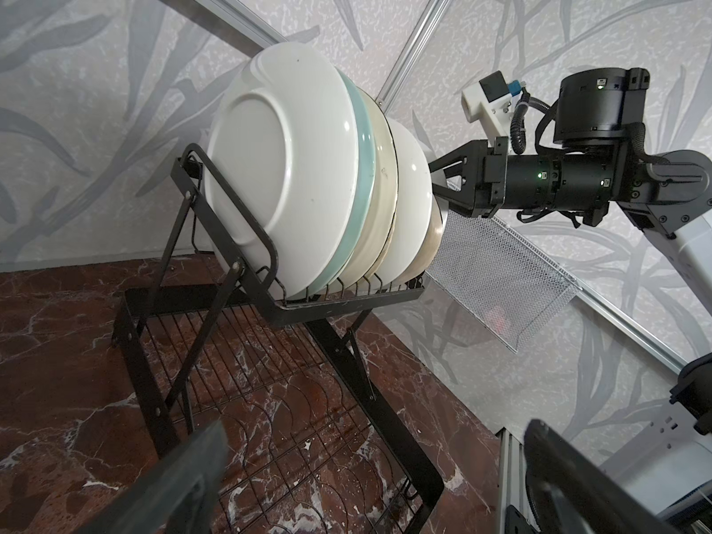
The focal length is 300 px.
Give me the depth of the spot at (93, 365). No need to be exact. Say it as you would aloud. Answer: thirty-seven centimetres
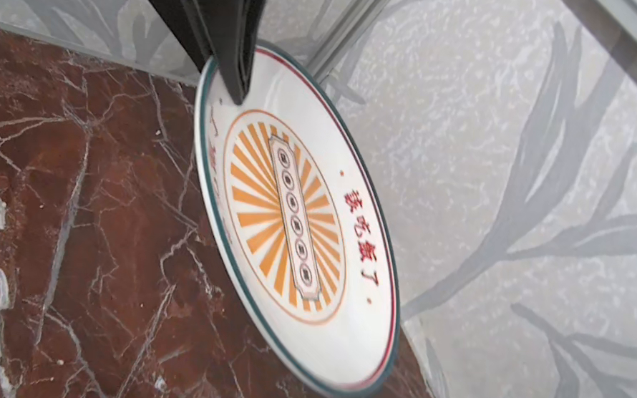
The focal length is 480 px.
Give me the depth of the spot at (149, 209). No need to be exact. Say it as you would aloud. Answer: forty-seven centimetres
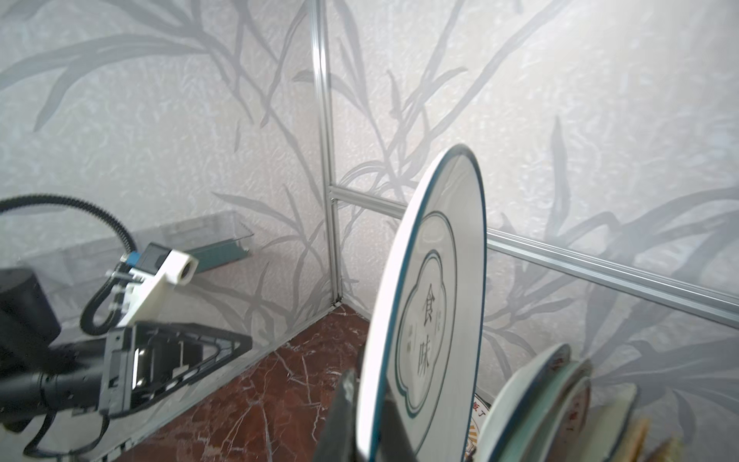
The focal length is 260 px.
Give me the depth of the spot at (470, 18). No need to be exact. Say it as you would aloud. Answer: forty-five centimetres
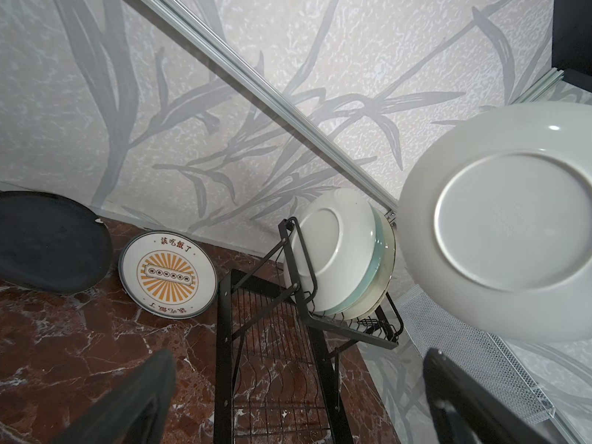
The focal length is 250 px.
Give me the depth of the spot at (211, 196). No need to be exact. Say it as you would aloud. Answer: sixty-three centimetres
